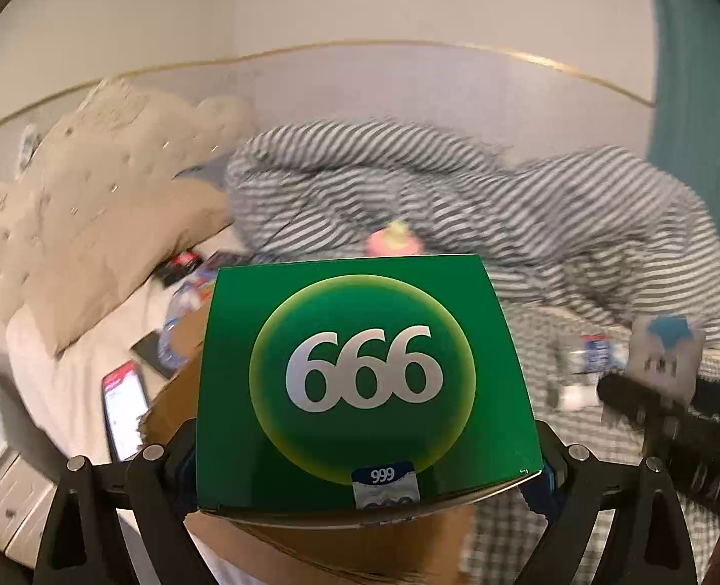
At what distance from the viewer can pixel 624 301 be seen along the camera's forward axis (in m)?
0.44

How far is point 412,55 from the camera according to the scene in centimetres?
100.5

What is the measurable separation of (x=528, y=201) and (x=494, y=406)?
482 millimetres

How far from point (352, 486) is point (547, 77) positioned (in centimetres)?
141.9

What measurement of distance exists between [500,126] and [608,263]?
90.2cm

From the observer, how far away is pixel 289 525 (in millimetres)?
60

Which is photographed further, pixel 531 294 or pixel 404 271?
pixel 531 294

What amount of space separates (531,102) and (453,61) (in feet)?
1.17

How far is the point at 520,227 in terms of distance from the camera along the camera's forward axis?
1.542ft

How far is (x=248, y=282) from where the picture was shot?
91mm

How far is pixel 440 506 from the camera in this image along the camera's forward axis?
6.0 cm

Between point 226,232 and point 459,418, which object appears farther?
point 226,232

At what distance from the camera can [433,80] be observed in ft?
3.44

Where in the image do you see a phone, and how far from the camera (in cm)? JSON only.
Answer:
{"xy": [121, 410], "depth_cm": 32.3}

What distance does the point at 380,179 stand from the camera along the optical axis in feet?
1.82

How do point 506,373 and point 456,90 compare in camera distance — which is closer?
point 506,373

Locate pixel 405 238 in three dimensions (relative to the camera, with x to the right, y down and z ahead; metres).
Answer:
(0.068, -0.081, 0.459)

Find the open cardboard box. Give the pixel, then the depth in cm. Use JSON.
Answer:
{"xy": [346, 551], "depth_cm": 22.2}

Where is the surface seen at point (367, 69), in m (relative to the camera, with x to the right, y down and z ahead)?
(0.027, -0.976, 1.109)
